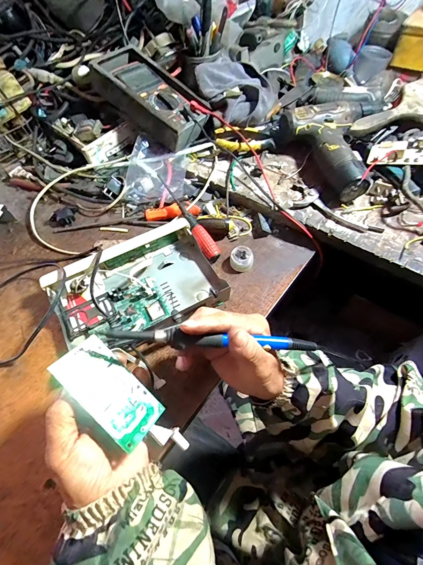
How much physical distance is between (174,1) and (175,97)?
21.5cm

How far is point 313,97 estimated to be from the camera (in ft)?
1.959

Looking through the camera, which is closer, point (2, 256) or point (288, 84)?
point (2, 256)

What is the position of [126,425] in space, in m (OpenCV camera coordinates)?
(-0.077, 0.128, 0.250)

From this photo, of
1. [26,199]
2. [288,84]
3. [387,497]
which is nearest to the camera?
[387,497]

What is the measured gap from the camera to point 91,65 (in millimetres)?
499

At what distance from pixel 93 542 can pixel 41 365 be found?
212mm

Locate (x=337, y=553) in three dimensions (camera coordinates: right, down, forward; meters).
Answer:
(0.102, 0.219, 0.226)

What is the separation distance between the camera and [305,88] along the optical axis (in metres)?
0.630

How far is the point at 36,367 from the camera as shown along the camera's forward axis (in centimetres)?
35.7

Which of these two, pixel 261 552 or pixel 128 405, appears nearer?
pixel 128 405

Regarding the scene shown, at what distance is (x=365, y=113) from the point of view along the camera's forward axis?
1.692 feet

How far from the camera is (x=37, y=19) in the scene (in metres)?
0.617

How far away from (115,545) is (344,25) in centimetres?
138.1

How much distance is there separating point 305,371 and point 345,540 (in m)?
0.142

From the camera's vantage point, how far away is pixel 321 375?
1.025 ft

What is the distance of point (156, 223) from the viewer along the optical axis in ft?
1.545

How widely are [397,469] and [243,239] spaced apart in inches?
13.05

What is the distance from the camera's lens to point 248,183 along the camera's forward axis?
0.474m

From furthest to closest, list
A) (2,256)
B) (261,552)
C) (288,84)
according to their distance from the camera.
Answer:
(288,84)
(2,256)
(261,552)

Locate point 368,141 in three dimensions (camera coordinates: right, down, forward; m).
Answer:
(0.286, -0.258, 0.510)

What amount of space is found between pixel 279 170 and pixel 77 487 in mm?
505

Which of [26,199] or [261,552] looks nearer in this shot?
[261,552]
